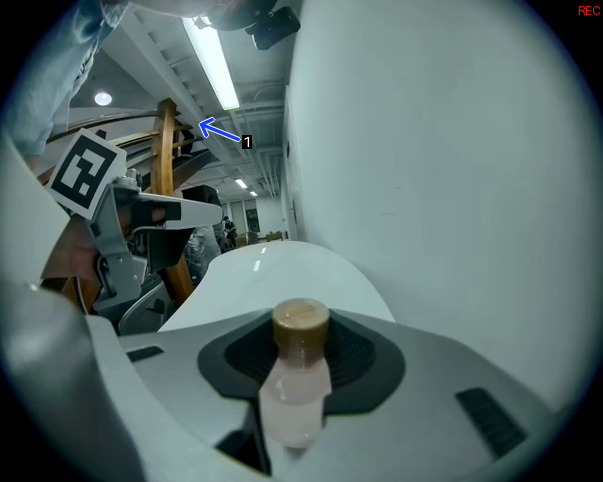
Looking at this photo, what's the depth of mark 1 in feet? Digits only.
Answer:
2.9
